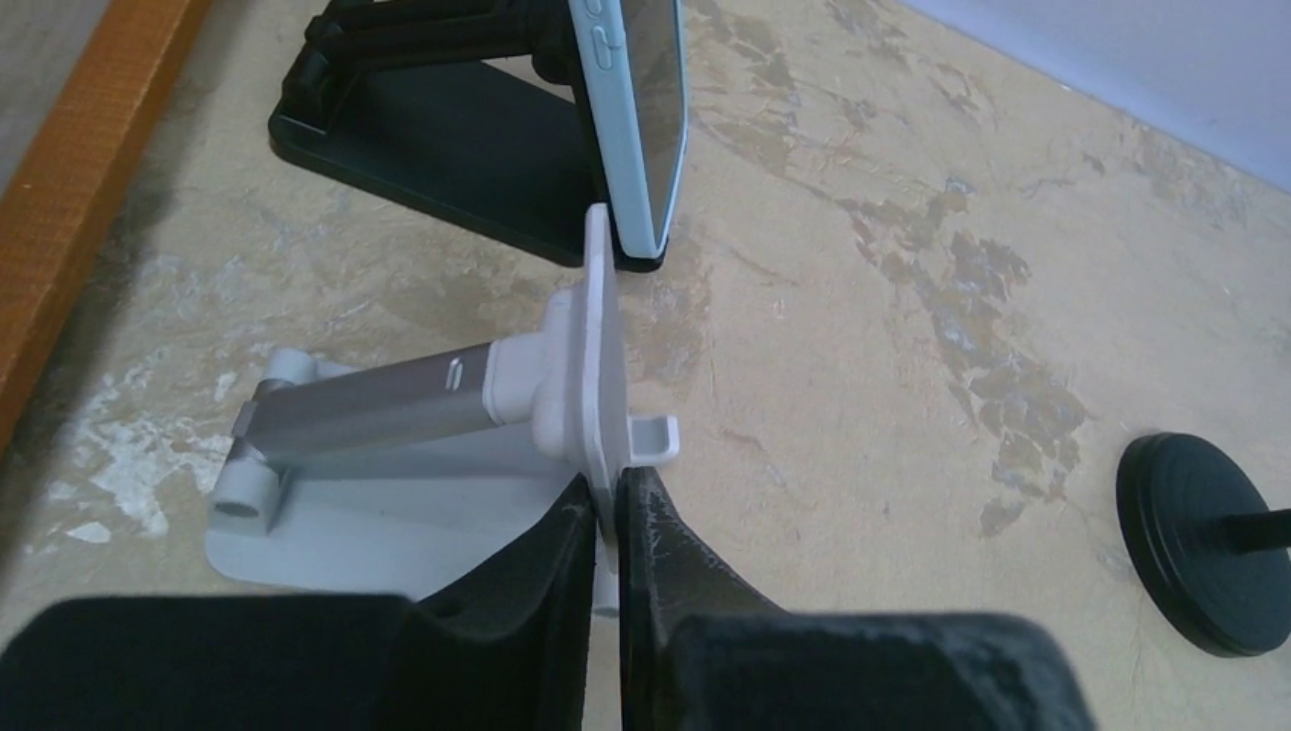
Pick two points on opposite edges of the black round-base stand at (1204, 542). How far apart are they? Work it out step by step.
Physical size ≈ 10.9 cm
Edges: (1204, 440), (1204, 649)
Size in the image = 649 - 440 = 209 px
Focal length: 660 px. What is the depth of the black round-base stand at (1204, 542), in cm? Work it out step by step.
Distance = focal length · physical size / size in the image = 660 · 10.9 / 209 = 34.4 cm
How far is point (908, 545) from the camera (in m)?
0.263
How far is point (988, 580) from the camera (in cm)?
27.4
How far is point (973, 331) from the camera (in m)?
0.329
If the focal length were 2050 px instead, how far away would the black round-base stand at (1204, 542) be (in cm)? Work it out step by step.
Distance = focal length · physical size / size in the image = 2050 · 10.9 / 209 = 106.9 cm
